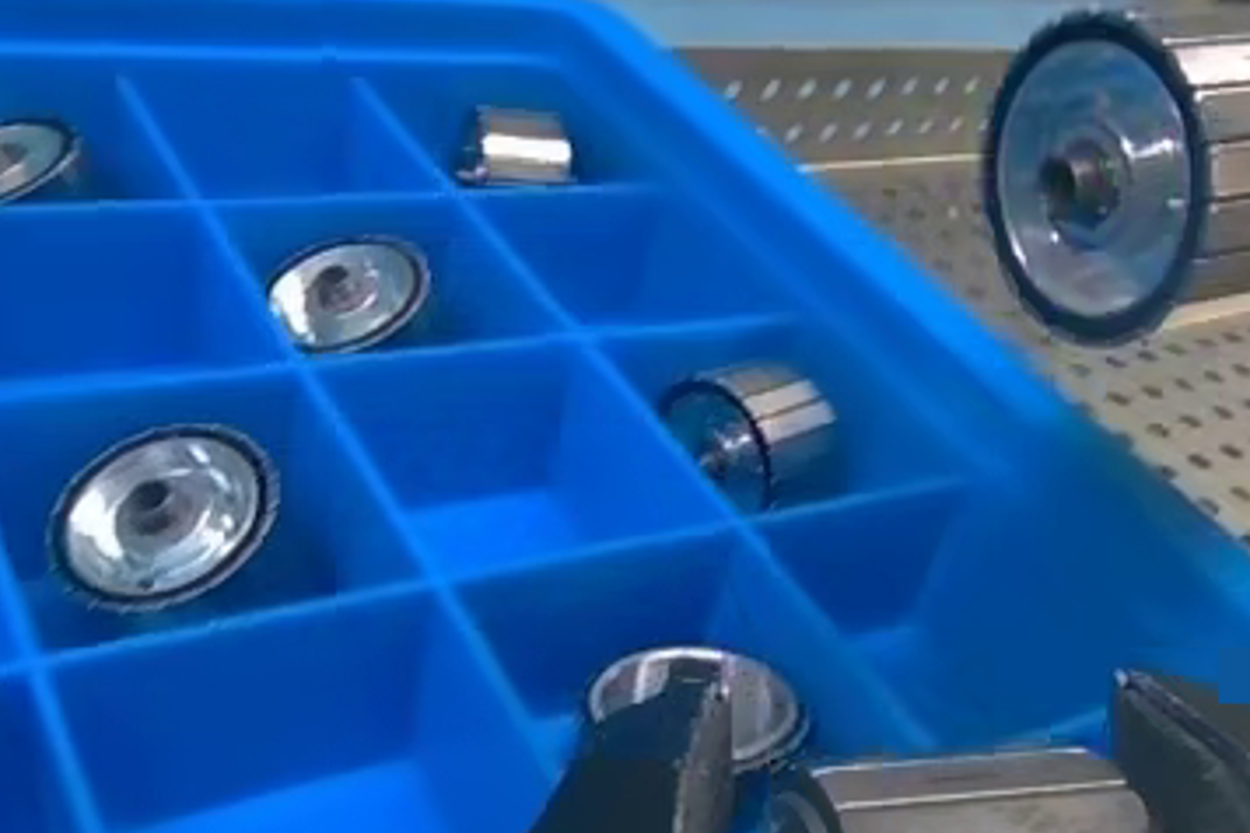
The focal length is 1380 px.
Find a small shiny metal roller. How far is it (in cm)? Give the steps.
Position in the image: (166, 512)
Endpoints: (54, 519), (271, 519)
Size in the image = 271 - 54 = 217 px
Real size ~ 3.2 cm
Distance = focal length * real size / size in the image = 1380 * 3.2 / 217 = 20.4 cm
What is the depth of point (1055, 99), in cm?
16.0
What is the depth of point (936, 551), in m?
0.258
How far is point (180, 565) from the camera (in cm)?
19.8
